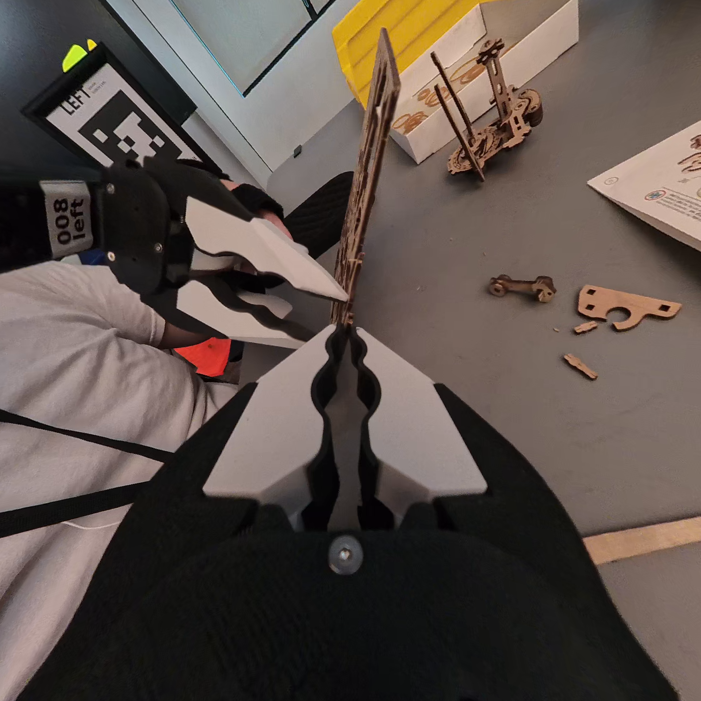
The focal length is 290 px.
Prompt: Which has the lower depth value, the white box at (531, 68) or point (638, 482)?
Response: Point (638, 482)

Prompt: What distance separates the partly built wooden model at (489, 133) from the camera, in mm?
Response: 252mm

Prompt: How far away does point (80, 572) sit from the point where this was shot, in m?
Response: 0.204m

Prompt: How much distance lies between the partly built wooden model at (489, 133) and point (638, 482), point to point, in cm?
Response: 27.5cm

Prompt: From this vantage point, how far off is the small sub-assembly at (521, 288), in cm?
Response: 17.7cm

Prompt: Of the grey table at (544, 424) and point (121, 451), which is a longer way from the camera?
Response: Point (121, 451)

